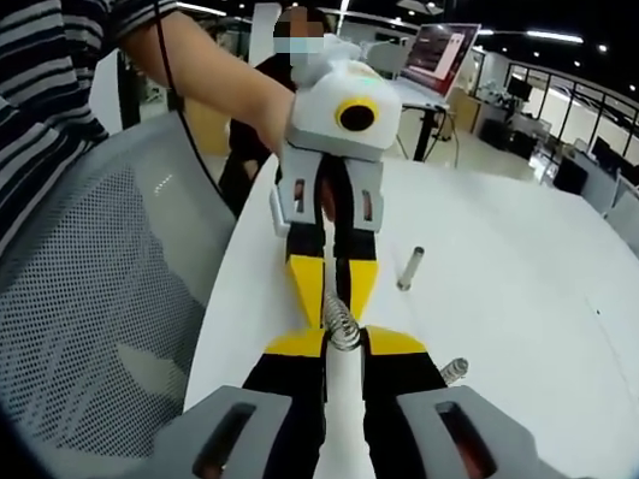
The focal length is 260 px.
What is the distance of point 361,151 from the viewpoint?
0.578 feet

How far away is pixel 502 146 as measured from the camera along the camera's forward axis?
12.194 ft

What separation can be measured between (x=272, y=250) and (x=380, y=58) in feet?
18.243

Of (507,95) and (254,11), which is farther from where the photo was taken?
(254,11)

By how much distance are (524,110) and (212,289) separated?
5914 mm

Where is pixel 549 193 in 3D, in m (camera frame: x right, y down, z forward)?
(0.760, -0.136, 0.580)

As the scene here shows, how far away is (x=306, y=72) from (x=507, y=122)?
5374 millimetres

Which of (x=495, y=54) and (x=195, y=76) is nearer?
(x=195, y=76)

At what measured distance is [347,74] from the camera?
0.435ft

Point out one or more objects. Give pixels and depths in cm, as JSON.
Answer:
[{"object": "small steel spring", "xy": [343, 326], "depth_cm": 12.6}, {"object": "bare pin", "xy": [409, 270], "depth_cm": 26.0}]

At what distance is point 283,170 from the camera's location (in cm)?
17.0

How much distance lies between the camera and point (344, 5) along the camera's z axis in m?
3.862

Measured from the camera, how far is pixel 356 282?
159 mm

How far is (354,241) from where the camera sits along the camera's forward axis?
0.169 meters

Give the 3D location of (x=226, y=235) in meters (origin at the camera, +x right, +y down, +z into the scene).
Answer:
(-0.124, -0.004, 0.327)

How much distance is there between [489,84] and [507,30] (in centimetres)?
152.0

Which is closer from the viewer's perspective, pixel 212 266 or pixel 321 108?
pixel 321 108

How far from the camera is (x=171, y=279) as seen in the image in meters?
0.230
